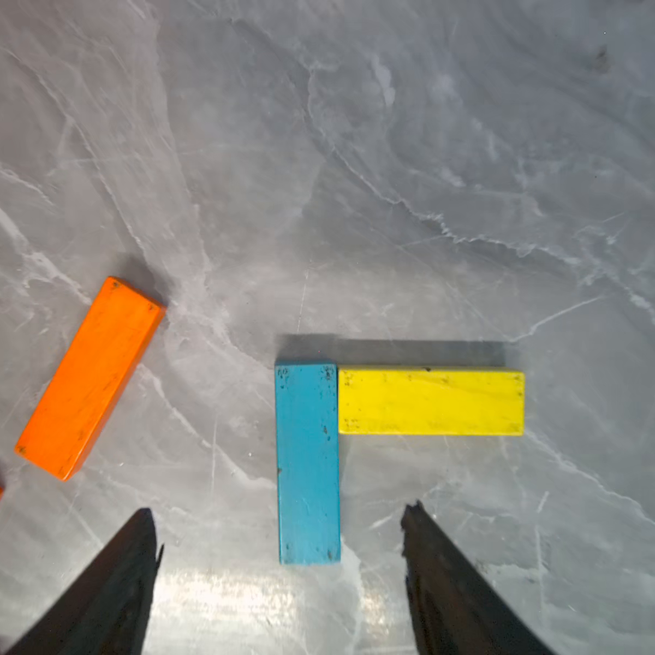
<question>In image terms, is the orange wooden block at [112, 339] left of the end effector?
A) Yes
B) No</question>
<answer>A</answer>
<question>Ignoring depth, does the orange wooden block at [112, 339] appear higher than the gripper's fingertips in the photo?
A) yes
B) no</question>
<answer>A</answer>
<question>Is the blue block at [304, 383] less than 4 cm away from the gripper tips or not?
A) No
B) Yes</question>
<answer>A</answer>
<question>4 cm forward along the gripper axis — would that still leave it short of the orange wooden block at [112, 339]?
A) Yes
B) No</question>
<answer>A</answer>
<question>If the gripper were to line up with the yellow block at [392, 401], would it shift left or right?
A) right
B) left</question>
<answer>A</answer>
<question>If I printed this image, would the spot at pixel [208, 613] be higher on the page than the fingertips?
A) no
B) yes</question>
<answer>A</answer>
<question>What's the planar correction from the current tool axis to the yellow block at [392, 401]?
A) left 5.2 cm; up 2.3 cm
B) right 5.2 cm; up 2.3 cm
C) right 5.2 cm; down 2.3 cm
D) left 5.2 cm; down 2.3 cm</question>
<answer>C</answer>
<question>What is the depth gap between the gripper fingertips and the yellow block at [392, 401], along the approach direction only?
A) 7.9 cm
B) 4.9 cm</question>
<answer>A</answer>
